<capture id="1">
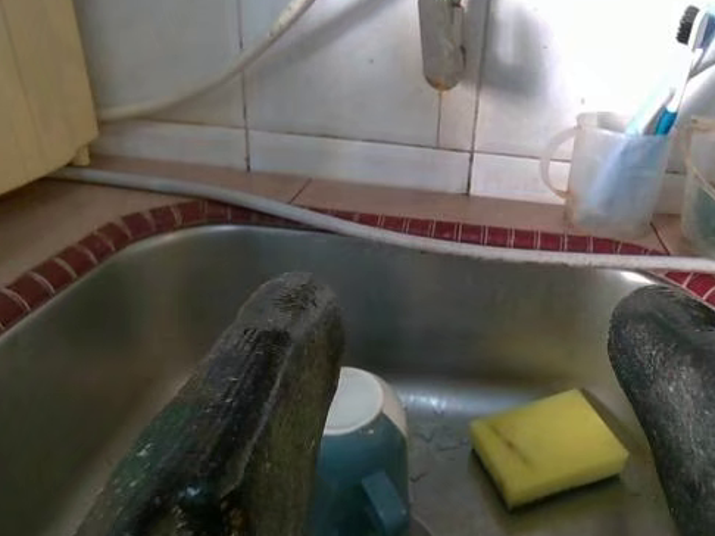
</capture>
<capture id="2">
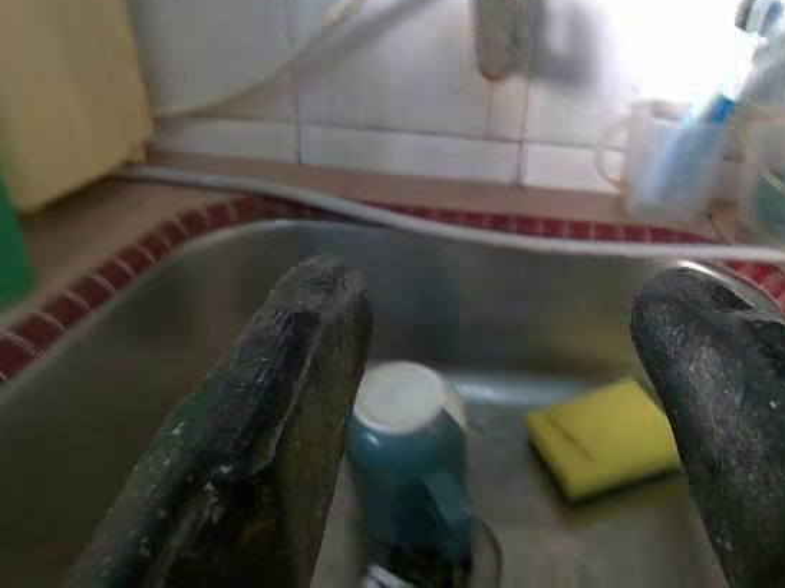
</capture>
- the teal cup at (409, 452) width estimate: 6.7 centimetres
